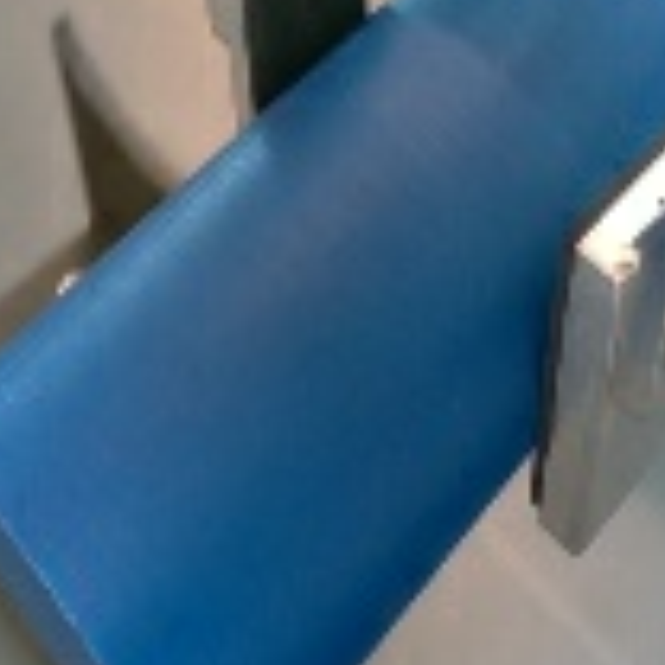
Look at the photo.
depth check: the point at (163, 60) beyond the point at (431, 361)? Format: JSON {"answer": true}
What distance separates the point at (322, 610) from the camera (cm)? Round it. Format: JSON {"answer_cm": 11}
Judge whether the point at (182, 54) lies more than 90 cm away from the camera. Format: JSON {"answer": false}
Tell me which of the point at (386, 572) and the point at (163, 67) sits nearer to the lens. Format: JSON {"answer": "point at (386, 572)"}
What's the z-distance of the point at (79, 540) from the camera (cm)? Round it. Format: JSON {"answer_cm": 10}
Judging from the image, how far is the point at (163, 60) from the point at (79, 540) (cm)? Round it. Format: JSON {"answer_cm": 39}
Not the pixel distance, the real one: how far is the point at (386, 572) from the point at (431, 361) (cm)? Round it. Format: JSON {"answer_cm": 2}
